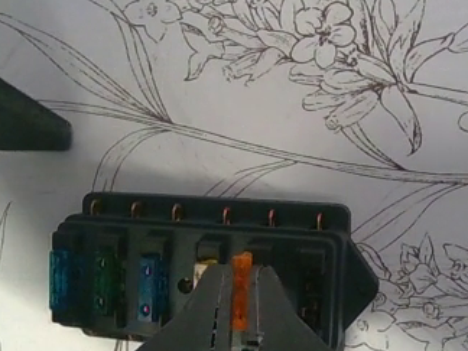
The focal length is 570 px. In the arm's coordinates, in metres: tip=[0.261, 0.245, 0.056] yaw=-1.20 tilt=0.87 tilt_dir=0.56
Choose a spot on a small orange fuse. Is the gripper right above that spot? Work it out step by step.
Small orange fuse: pixel (243, 262)
Spot straight below the gripper: (263, 259)
Error right in the image ≈ 0.006 m (as if seen from straight overhead; perspective puts the point's pixel left of the landing spot)
Error up in the image ≈ 0.005 m
Image right, in the arm's axes = (cos(yaw), sin(yaw)) = (cos(-1.20), sin(-1.20)) = (0.362, -0.932)
Image up, in the arm's axes = (-sin(yaw), cos(yaw)) = (0.932, 0.362)
Move = error right × image right + error up × image up = 0.006 × (0.362, -0.932) + 0.005 × (0.932, 0.362) = (0.007, -0.004) m
Goal = tip + move = (0.261, 0.245) + (0.007, -0.004) = (0.268, 0.241) m
Length of the move = √(0.007² + (-0.004)²) = 0.008 m
Lined up (within 0.02 m)? 0.008 < 0.02, so yes
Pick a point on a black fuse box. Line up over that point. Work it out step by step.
Black fuse box: pixel (130, 257)
Spot straight below the gripper: (263, 259)
Error right in the image ≈ -0.036 m
Error up in the image ≈ 0.003 m
Image right, in the arm's axes = (cos(yaw), sin(yaw)) = (cos(-1.20), sin(-1.20)) = (0.362, -0.932)
Image up, in the arm's axes = (-sin(yaw), cos(yaw)) = (0.932, 0.362)
Move = error right × image right + error up × image up = -0.036 × (0.362, -0.932) + 0.003 × (0.932, 0.362) = (-0.010, 0.035) m
Goal = tip + move = (0.261, 0.245) + (-0.010, 0.035) = (0.251, 0.280) m
Length of the move = √((-0.010)² + 0.035²) = 0.036 m
Lined up before the move (within 0.02 m)? 0.036 ≥ 0.02, so no
